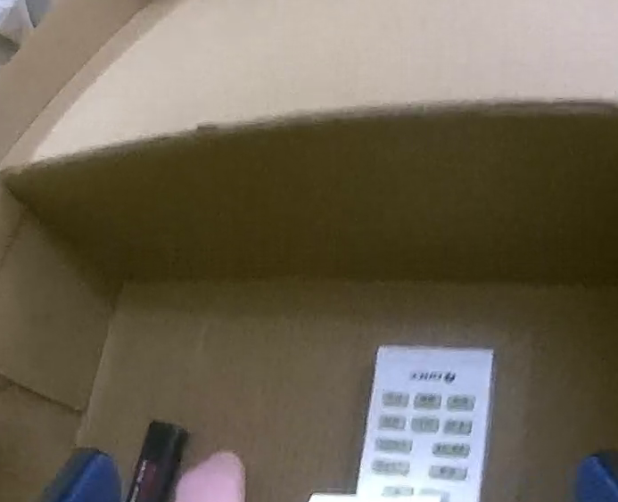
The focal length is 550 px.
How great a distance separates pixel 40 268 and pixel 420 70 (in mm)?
200

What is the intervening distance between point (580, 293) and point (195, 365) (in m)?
0.181

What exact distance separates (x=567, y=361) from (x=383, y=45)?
0.455 feet

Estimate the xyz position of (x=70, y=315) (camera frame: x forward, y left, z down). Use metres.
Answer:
(0.267, 0.126, 0.031)

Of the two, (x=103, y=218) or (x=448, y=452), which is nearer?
(x=448, y=452)

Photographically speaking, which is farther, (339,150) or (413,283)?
(413,283)

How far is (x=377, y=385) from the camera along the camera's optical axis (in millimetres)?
201

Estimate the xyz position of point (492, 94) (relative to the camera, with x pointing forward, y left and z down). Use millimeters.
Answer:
(142, -50, -44)

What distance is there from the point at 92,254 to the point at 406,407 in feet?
0.597

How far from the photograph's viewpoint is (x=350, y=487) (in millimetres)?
203

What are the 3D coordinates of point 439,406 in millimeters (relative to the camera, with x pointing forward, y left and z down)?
(187, -47, 56)

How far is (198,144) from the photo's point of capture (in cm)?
17.9

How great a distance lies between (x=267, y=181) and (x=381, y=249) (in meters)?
0.057

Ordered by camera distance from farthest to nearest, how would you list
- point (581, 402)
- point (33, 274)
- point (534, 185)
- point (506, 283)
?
point (33, 274) > point (506, 283) > point (581, 402) > point (534, 185)

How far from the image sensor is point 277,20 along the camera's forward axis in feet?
0.725

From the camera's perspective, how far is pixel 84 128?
0.701 feet

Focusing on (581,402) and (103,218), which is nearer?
(581,402)

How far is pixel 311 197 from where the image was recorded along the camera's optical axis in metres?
0.195

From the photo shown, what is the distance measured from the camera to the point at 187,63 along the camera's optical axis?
0.720ft

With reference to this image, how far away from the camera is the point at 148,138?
0.612ft

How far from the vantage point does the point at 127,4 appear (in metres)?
0.307

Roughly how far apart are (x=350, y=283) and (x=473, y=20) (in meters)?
0.129

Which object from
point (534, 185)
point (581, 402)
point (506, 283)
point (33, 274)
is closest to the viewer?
point (534, 185)
